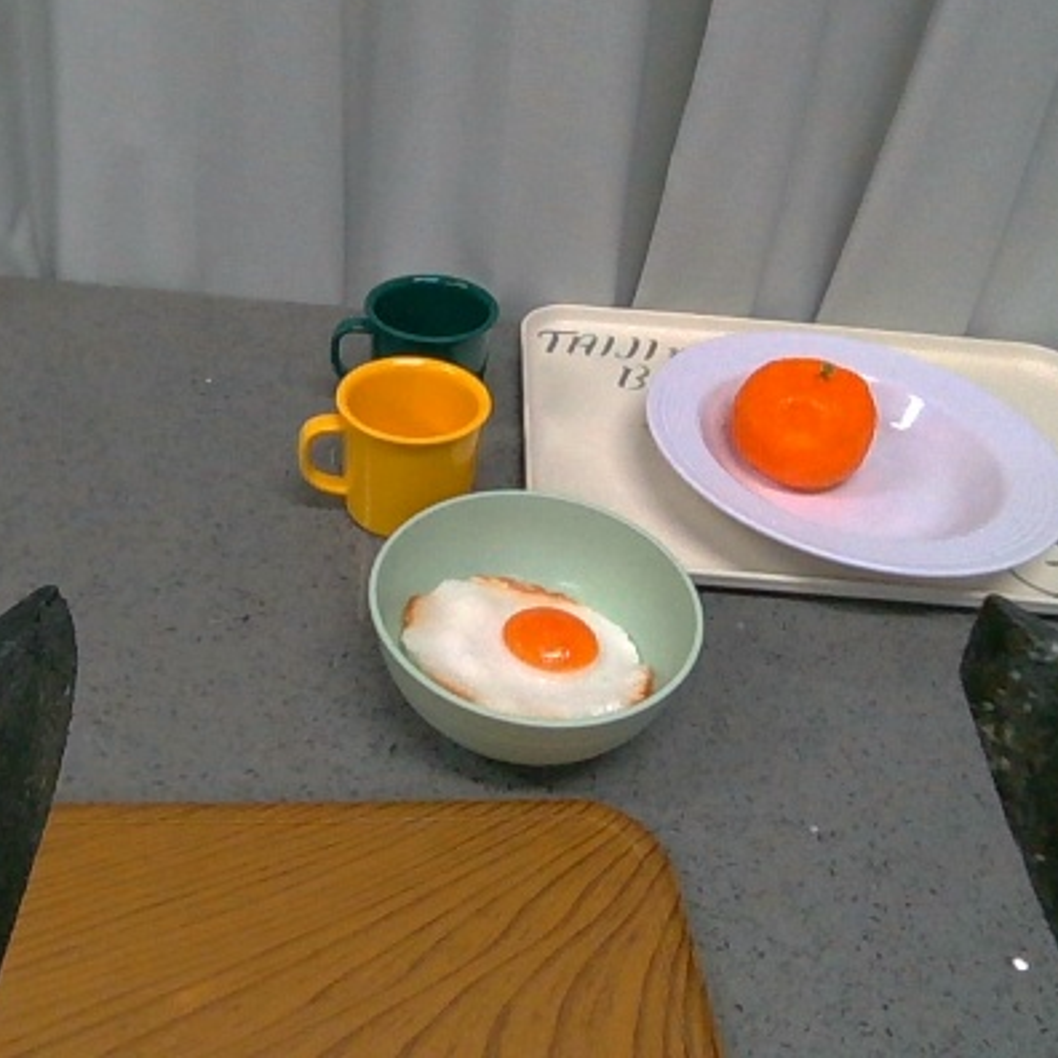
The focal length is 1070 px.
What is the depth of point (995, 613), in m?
0.096
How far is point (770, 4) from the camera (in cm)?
60.5
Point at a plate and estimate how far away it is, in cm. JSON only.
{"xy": [957, 495], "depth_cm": 59.7}
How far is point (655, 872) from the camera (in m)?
0.380
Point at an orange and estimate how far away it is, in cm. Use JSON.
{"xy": [802, 423], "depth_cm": 56.1}
